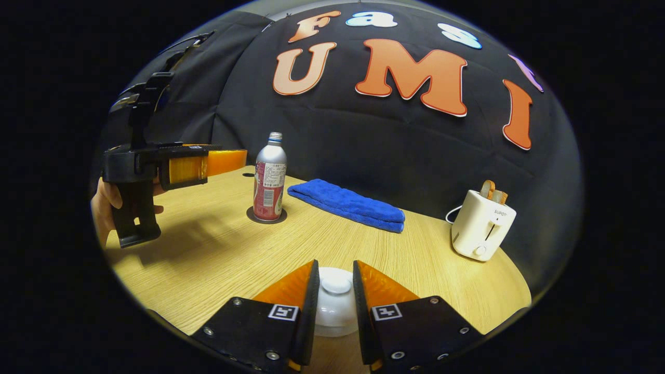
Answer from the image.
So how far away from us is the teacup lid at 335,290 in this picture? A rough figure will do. Seen from the camera, the teacup lid at 335,290 lies at a depth of 108 millimeters.
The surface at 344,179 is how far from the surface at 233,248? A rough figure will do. Measured point to point, the surface at 233,248 and the surface at 344,179 are 468 millimeters apart.
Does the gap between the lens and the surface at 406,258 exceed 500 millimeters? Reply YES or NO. NO
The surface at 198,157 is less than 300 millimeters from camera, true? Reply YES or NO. YES
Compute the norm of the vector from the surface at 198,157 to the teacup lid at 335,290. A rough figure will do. From the surface at 198,157 to the teacup lid at 335,290 it is 192 millimeters.
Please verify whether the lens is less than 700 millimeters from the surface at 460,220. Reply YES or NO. YES
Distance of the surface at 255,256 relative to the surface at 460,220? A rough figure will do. The distance of the surface at 460,220 from the surface at 255,256 is about 501 millimeters.
